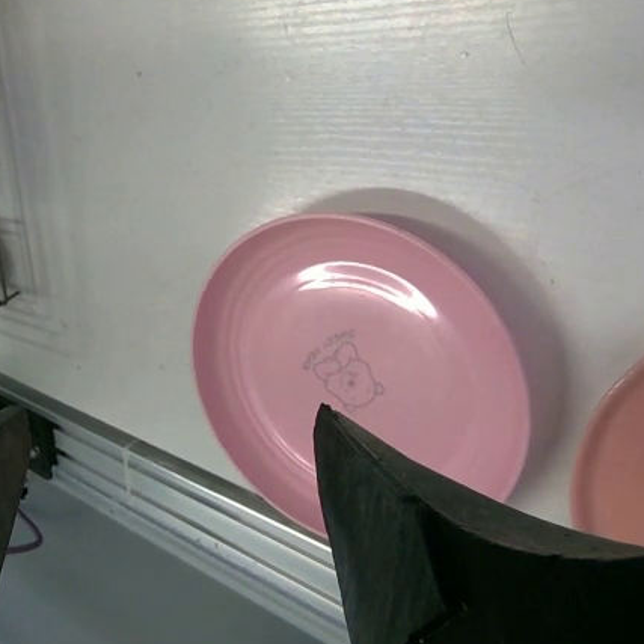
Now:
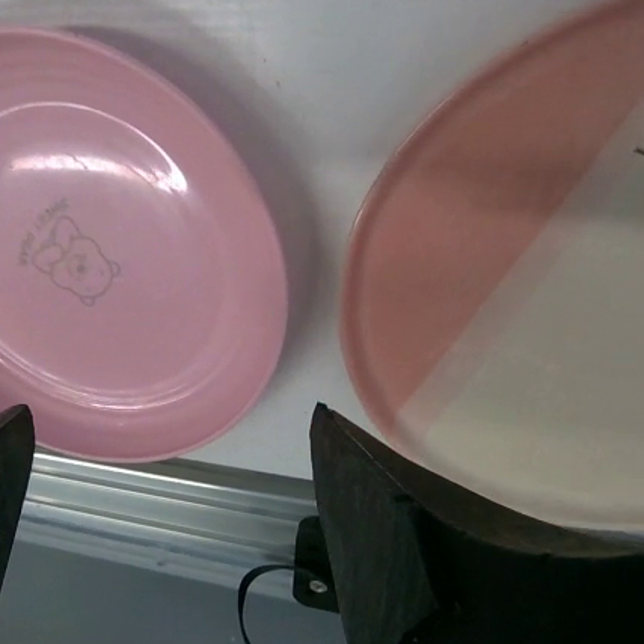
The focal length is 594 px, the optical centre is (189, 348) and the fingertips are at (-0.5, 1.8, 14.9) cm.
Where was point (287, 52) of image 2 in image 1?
[563, 261]
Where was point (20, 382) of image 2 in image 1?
[276, 458]
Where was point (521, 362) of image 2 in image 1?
out of view
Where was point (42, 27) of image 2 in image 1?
[370, 219]
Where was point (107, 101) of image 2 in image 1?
[402, 270]
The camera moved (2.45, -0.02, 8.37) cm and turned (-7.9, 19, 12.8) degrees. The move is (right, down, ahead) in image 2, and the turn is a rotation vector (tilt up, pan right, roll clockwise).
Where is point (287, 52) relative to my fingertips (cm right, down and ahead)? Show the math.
Same point in image 1: (563, 261)
Lens distortion: small
With the camera's turn undone = (563, 261) rotated by (7.9, -19, -12.8) degrees = (304, 139)
Disparity in y = 139 - 52 = 87 px
Pixels from centre = 139 - 348 = -209 px
Depth = (focal length * move down - pixels from centre * move ahead) / disparity = (594 * (-0.02) - (-209) * 8.37) / 87 = (-11.88 - (-1749.33)) / 87 = 1737.45 / 87 = 20.0 cm
Right of the camera = (x - centre x) * depth / focal length = (287 - 189) * 20.0 / 594 = 3.3 cm
Down from the camera = (y - centre y) * depth / focal length = (52 - 348) * 20.0 / 594 = -10.0 cm
Offset = (right, down, depth) - fingertips = (3.3, -10.0, 20.0) - (-0.5, 1.8, 14.9) = (3.8, -11.8, 5.1) cm
Between the fingers? no
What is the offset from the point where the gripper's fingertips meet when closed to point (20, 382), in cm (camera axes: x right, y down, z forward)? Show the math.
Same point in image 1: (276, 458)
Lens distortion: small
With the camera's turn undone = (276, 458) rotated by (7.9, -19, -12.8) degrees = (92, 375)
Disparity in x = 92 - 20 = 72 px
Pixels from centre = 92 - 189 = -97 px
Depth = (focal length * move right - pixels from centre * move ahead) / disparity = (594 * 2.45 - (-97) * 8.37) / 72 = (1455.3 - (-811.89)) / 72 = 2267.19 / 72 = 31.5 cm
Right of the camera = (x - centre x) * depth / focal length = (20 - 189) * 31.5 / 594 = -9.0 cm
Down from the camera = (y - centre y) * depth / focal length = (382 - 348) * 31.5 / 594 = 1.8 cm
Offset = (right, down, depth) - fingertips = (-9.0, 1.8, 31.5) - (-0.5, 1.8, 14.9) = (-8.5, 0.0, 16.6) cm
Between the fingers? no
